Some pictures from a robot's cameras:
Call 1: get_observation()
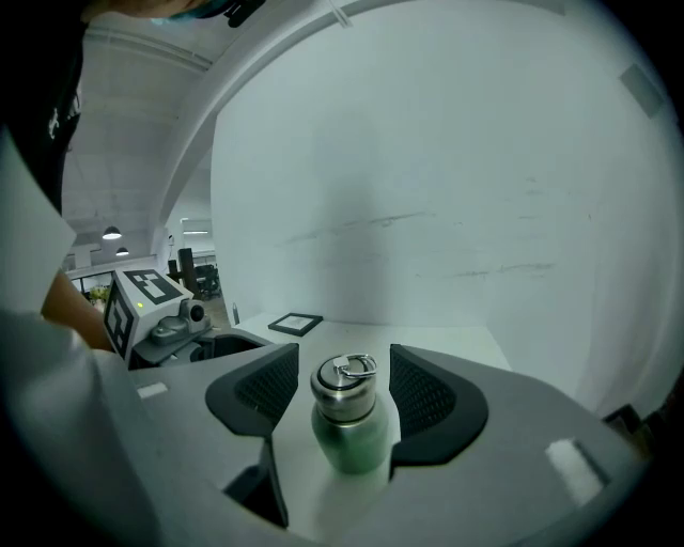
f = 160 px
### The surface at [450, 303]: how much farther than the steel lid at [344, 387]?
24.8 cm.

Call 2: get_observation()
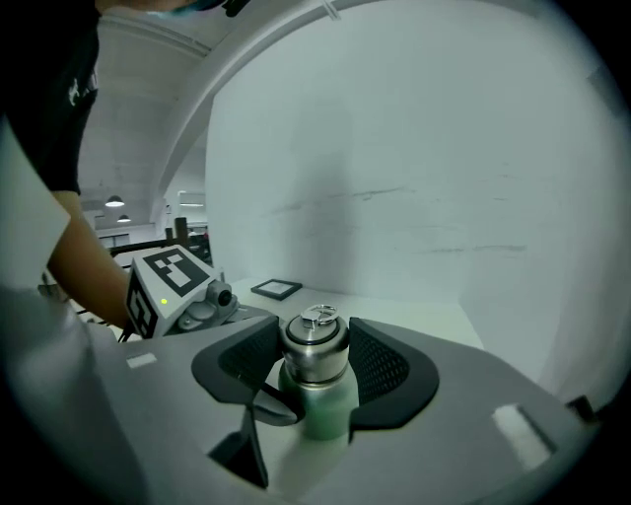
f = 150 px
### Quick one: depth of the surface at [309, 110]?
39.7 cm.

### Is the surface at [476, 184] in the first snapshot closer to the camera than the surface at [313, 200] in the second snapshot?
Yep.

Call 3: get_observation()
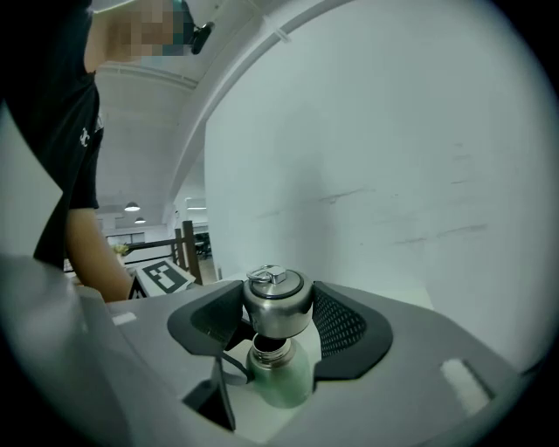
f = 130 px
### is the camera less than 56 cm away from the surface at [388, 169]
Yep.

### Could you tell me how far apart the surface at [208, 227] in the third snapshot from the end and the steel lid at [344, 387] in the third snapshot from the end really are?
508.8 cm.

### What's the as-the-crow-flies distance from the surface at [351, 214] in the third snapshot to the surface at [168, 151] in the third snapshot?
294.2 cm.

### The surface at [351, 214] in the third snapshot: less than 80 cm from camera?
Yep.

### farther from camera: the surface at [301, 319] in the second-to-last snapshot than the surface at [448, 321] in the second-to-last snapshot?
Nope.

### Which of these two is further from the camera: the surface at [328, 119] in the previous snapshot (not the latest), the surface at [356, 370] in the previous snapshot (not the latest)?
The surface at [328, 119] in the previous snapshot (not the latest).

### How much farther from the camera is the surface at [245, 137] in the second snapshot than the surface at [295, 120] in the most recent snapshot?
13.6 cm.

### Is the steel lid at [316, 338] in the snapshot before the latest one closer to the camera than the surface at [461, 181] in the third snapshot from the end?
Yep.

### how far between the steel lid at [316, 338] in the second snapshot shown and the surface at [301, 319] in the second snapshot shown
1.8 cm.

